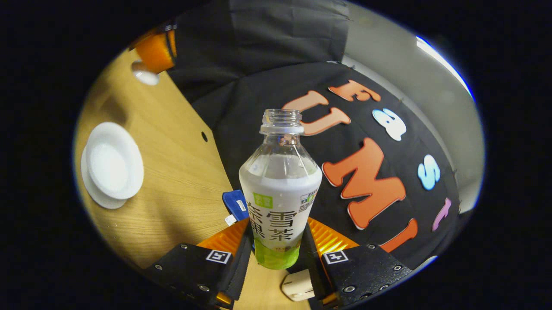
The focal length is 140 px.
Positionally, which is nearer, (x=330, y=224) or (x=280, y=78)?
(x=330, y=224)

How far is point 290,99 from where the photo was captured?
708 mm

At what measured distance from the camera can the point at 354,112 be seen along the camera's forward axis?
0.643 m

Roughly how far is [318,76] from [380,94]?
0.525 m

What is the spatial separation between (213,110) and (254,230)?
2.770 ft

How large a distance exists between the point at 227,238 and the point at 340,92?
96.3 cm

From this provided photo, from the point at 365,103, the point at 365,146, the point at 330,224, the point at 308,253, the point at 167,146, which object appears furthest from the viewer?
the point at 365,103

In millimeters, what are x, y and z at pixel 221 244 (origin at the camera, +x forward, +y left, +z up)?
(82, 44, -76)

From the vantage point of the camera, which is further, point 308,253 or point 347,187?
point 347,187

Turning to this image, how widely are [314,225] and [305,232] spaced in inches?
0.49

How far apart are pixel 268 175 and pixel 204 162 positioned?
47.0cm

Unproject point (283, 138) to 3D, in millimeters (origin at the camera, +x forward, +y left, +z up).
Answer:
(84, -3, 14)

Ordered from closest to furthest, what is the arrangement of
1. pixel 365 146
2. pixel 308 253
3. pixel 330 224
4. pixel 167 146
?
pixel 308 253 → pixel 167 146 → pixel 330 224 → pixel 365 146

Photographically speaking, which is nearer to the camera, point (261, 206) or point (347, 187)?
point (261, 206)

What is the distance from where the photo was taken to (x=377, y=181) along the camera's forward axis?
0.468 m

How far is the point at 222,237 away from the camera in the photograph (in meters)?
0.092

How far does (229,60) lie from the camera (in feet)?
1.934

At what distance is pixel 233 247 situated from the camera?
0.080 metres

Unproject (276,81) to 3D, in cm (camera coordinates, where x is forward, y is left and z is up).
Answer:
(76.9, 1.1, 57.0)

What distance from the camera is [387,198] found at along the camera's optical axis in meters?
0.426

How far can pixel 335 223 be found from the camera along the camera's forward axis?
17.27 inches

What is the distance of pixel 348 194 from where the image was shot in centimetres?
47.0

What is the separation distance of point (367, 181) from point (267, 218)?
54.3 centimetres
